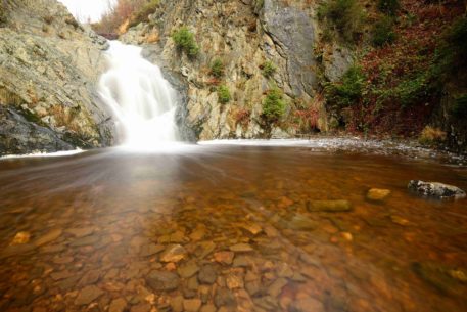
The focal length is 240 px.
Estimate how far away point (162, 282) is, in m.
1.81
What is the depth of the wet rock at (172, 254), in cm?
214.1
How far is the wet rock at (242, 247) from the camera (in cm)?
222.7
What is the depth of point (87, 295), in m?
1.66
